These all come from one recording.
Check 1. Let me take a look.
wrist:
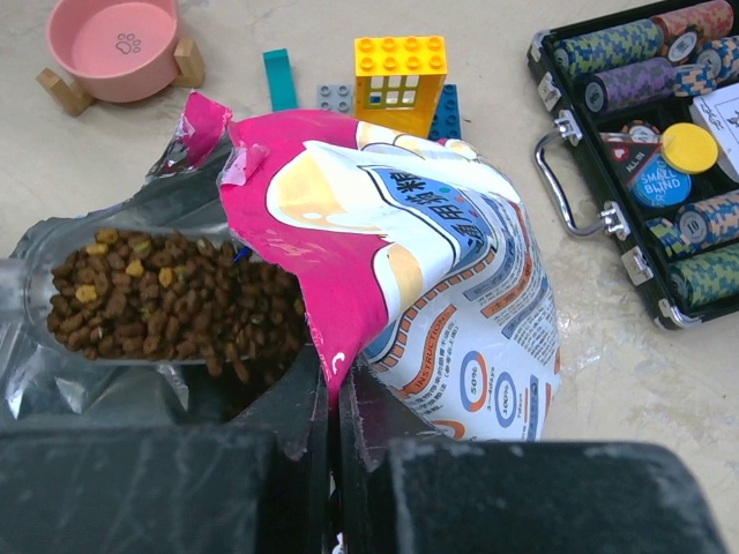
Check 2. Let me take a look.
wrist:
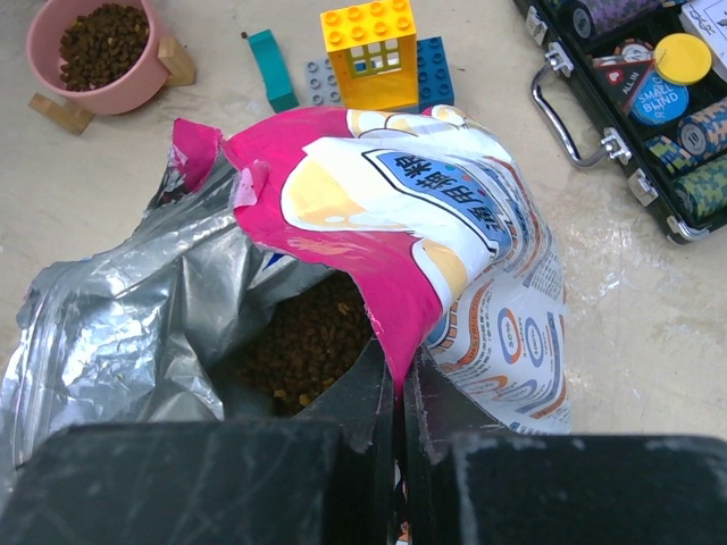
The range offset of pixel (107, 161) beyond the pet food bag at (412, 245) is 14.6 in.
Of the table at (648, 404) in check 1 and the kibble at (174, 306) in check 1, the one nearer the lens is the kibble.
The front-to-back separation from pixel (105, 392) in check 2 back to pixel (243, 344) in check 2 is 4.0 in.
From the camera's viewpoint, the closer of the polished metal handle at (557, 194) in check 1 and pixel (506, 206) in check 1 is pixel (506, 206) in check 1.
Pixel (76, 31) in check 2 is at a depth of 20.0 in.
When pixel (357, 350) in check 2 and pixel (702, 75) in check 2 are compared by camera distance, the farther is pixel (702, 75) in check 2.
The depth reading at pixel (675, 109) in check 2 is 16.4 in.
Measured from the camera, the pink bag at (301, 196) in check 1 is 6.0 in away.
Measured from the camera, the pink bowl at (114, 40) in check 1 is 19.1 in away.
